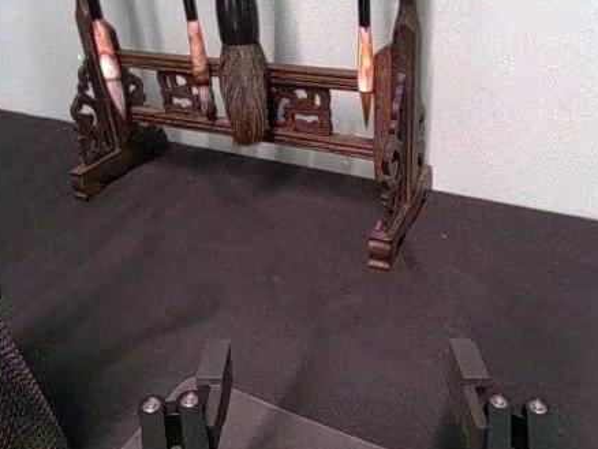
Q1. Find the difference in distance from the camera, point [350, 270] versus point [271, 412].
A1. About 77 millimeters.

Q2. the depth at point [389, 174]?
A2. Approximately 312 millimeters.

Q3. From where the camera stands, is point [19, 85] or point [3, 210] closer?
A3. Going with point [3, 210].

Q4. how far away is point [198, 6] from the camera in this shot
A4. The depth is 422 millimeters.

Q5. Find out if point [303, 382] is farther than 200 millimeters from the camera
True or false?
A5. True

